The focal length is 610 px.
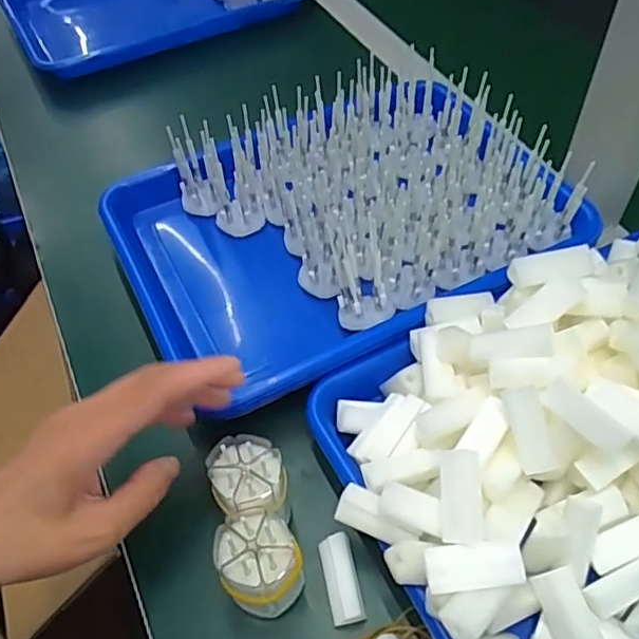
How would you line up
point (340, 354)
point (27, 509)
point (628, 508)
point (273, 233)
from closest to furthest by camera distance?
point (27, 509) → point (628, 508) → point (340, 354) → point (273, 233)

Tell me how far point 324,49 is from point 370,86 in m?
0.252

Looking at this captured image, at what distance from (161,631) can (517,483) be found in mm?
215

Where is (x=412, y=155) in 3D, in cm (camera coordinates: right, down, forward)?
(8.0, -13.9, 52.6)

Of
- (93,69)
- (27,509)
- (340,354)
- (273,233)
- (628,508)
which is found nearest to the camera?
(27,509)

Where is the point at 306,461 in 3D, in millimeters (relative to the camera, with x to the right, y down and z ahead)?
(-8, 91, 386)

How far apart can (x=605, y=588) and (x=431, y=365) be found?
0.147m

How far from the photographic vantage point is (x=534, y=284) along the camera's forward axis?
351 millimetres

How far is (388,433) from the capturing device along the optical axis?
34.2 centimetres

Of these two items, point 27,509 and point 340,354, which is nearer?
point 27,509

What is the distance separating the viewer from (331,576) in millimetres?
331

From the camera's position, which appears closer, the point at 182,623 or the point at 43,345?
the point at 182,623

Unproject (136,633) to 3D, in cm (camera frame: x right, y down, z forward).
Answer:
(-21.1, 36.4, 68.8)

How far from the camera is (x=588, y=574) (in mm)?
311

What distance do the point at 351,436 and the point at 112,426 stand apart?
0.144m

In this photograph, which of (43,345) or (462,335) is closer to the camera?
(462,335)

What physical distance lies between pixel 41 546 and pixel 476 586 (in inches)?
7.89

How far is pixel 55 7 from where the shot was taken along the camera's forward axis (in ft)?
2.712

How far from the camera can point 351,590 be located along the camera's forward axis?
1.064 feet

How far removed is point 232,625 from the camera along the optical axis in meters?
0.354

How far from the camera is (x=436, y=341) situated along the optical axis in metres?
0.364

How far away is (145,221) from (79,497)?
0.993ft

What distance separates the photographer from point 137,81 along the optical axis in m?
0.705
